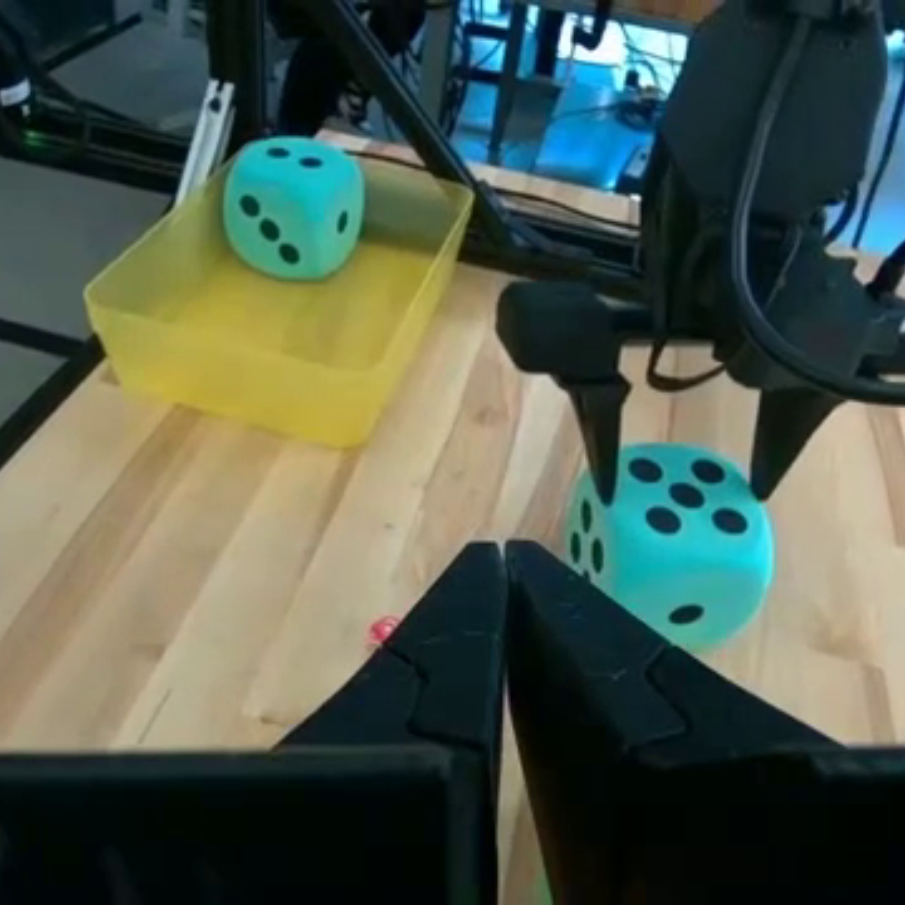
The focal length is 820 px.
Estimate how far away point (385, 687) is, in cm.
6.7
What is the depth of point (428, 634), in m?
0.077
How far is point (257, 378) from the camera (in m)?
0.475
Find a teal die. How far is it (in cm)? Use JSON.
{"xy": [297, 187], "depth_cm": 57.5}
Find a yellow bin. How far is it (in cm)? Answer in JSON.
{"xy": [202, 360], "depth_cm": 47.8}
